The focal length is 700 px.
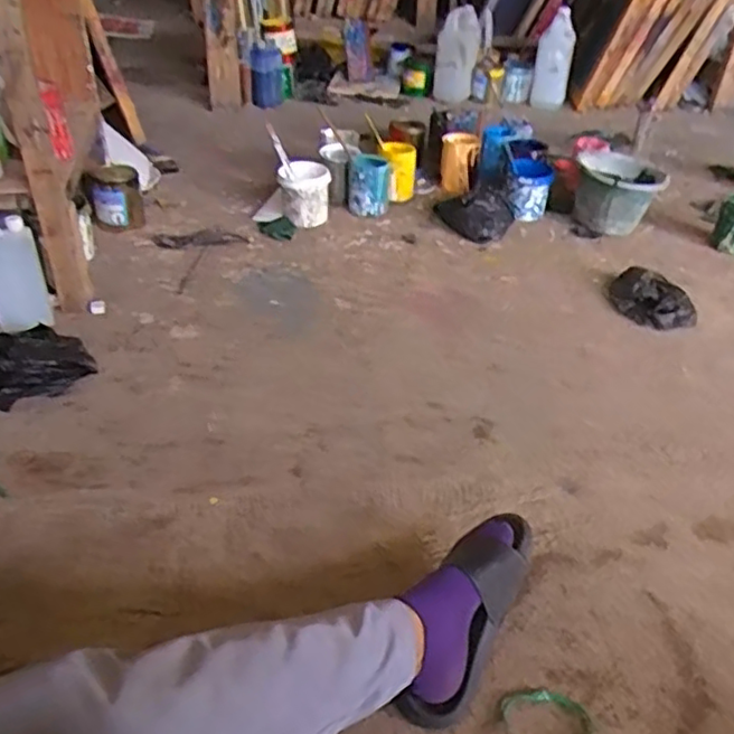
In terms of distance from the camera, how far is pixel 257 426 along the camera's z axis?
1.176 metres

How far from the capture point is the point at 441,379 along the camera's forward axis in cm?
127.2

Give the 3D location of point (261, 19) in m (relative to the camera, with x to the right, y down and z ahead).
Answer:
(-0.321, -1.060, 2.150)

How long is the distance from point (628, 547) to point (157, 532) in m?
0.670

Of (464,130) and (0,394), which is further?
(464,130)

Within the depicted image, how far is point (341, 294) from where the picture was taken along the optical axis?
4.755 ft

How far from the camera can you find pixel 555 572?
0.958 m

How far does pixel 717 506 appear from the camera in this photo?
3.441 feet

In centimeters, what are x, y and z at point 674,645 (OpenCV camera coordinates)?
(38.7, 35.0, 86.9)

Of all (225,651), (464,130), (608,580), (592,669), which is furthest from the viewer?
(464,130)

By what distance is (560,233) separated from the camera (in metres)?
1.681

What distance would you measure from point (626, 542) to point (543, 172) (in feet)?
3.407

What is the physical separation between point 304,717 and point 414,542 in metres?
0.359

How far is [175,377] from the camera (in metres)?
1.234

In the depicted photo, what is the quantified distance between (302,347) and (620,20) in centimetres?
166.2

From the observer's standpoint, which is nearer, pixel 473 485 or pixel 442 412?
pixel 473 485

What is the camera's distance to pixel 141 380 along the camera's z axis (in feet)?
4.004

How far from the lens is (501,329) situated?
4.639ft

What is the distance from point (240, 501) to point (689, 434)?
75.1cm

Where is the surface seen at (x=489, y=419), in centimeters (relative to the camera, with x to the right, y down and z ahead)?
(21.0, 8.9, 119.5)

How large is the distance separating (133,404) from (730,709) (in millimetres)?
963

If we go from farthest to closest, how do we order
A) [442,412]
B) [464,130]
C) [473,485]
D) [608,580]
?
[464,130] → [442,412] → [473,485] → [608,580]

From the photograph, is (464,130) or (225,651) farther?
(464,130)
